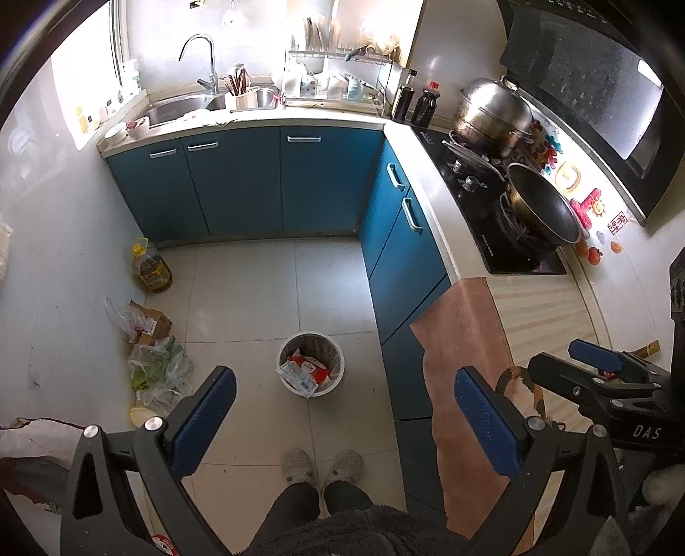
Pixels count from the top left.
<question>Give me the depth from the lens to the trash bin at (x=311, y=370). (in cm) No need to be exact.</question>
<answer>96 cm.</answer>
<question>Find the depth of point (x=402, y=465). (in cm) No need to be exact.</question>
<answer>90 cm.</answer>
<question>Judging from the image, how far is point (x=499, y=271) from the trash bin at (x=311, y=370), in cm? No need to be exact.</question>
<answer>74 cm.</answer>
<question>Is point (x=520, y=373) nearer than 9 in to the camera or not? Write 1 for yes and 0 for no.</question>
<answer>0</answer>
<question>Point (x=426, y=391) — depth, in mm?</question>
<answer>716 mm.</answer>
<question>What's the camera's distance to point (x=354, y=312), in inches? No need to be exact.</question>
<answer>51 in.</answer>
